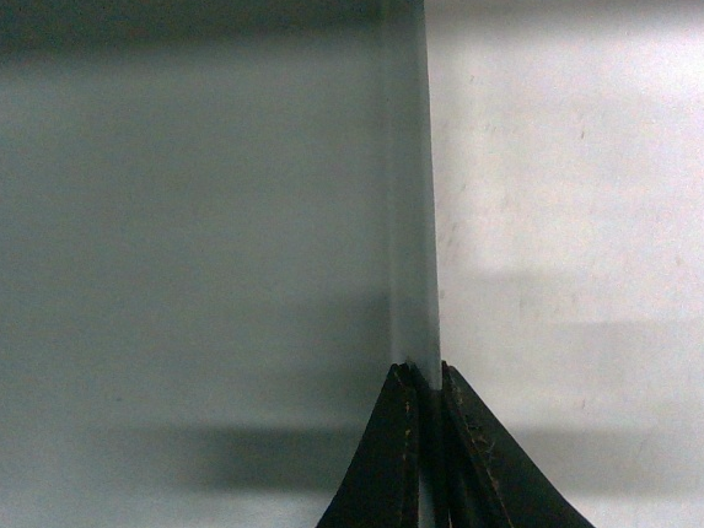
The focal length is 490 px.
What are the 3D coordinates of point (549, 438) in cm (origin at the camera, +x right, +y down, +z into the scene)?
(4.3, 3.8, 10.3)

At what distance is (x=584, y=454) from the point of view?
10.2cm

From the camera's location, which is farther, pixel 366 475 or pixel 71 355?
pixel 71 355

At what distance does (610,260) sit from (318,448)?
7.7cm

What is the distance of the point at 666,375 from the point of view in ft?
0.336

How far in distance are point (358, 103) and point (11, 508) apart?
0.123m

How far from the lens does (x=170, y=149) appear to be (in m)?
0.125

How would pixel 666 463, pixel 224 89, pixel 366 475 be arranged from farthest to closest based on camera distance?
pixel 224 89
pixel 666 463
pixel 366 475

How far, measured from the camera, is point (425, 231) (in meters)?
0.110

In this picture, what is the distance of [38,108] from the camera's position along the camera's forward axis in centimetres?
13.4

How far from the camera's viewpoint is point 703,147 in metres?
0.112

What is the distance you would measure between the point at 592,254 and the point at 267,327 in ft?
0.249

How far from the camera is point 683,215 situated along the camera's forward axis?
109mm

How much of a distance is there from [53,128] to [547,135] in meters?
0.126

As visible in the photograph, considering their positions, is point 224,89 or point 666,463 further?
point 224,89

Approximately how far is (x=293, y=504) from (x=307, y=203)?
0.221ft

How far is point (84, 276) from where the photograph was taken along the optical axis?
12.3 cm

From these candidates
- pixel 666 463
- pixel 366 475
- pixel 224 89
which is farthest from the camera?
pixel 224 89

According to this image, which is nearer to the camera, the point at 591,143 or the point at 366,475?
the point at 366,475

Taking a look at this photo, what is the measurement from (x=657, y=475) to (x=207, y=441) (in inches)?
3.82

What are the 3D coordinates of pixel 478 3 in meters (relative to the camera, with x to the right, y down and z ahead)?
(0.032, -0.066, 0.122)

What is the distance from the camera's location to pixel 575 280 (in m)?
0.108

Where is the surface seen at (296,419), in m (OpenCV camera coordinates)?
(-0.012, 0.034, 0.108)
